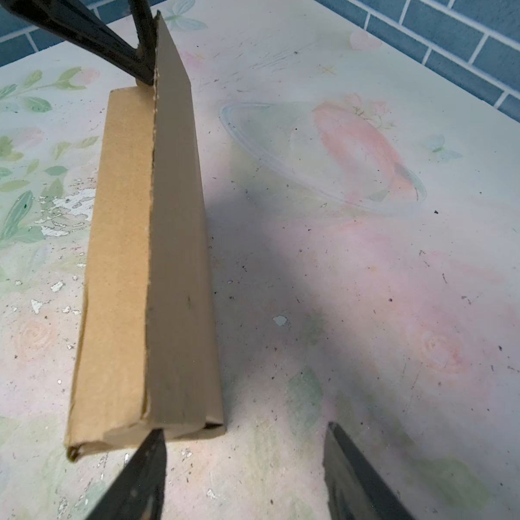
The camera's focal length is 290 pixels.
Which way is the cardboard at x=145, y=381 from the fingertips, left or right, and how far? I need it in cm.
For the cardboard at x=145, y=381: 2.8 centimetres left.

